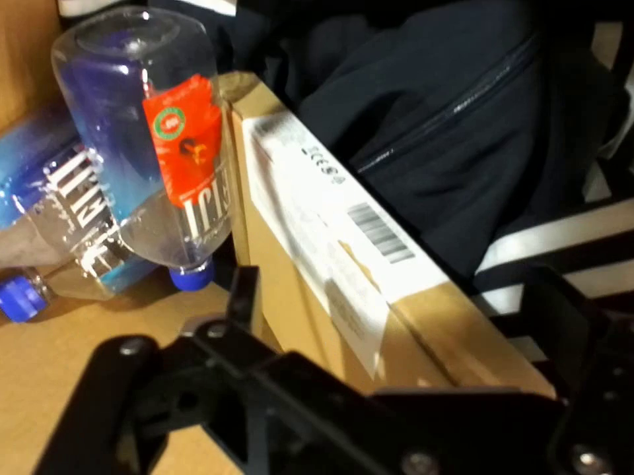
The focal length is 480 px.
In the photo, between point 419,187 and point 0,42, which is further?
point 0,42

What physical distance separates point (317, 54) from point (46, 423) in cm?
24.2

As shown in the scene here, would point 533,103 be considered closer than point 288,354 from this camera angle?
No

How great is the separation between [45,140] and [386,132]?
0.189 metres

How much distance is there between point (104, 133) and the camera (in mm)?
228

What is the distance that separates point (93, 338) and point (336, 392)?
0.276m

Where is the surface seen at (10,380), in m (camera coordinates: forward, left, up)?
(0.276, 0.178, -0.083)

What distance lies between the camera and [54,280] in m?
0.309

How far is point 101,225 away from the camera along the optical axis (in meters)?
0.294

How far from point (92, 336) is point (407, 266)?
243 millimetres

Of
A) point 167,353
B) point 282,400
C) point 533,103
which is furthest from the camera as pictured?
point 533,103

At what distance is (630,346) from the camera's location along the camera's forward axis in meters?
0.112

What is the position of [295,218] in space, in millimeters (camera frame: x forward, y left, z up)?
(204, 9, 8)

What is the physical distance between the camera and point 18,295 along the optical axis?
30.1 cm

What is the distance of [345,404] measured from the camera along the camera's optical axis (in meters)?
0.085

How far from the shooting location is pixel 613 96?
17.7 cm

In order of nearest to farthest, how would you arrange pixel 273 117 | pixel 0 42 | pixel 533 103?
1. pixel 533 103
2. pixel 273 117
3. pixel 0 42

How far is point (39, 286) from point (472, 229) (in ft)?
0.893

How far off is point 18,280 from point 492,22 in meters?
0.303

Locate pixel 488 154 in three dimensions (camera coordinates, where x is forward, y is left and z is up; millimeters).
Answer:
(179, -62, 30)

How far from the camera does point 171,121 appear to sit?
22.4 centimetres

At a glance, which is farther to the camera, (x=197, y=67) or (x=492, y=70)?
(x=197, y=67)

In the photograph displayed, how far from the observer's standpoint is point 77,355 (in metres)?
0.302
